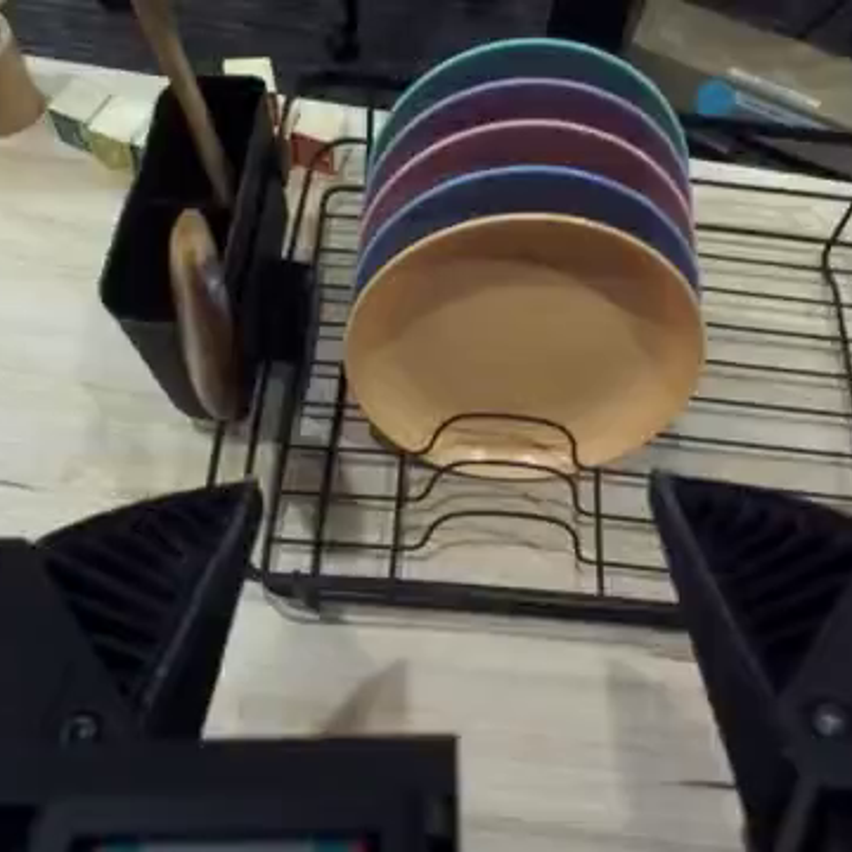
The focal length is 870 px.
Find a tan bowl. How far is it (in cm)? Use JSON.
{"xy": [531, 318], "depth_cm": 42.7}
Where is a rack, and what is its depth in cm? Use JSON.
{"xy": [815, 422], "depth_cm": 53.7}
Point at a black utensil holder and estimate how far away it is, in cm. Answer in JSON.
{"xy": [173, 188], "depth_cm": 45.2}
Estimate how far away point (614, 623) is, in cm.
46.5
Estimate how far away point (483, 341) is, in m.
0.437
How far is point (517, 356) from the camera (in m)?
0.442
